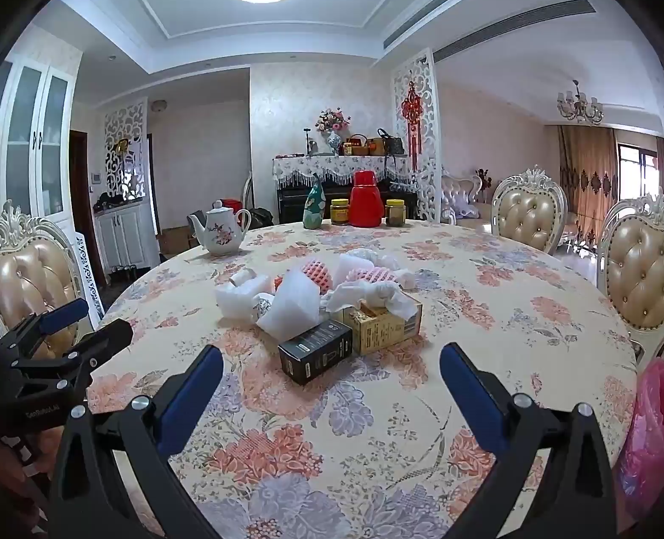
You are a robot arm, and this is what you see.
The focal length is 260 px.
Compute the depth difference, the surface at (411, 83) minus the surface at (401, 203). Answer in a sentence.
From the camera, the surface at (411, 83) is more distant than the surface at (401, 203) by 4.4 ft.

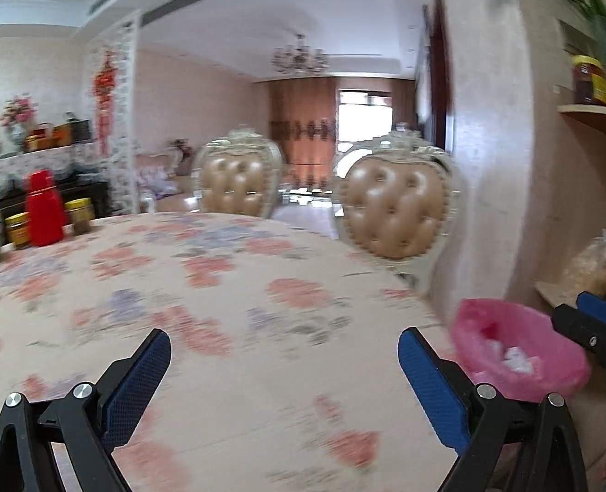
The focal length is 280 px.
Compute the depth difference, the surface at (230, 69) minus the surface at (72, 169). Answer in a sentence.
From the camera, the surface at (230, 69) is more distant than the surface at (72, 169) by 7.6 ft.

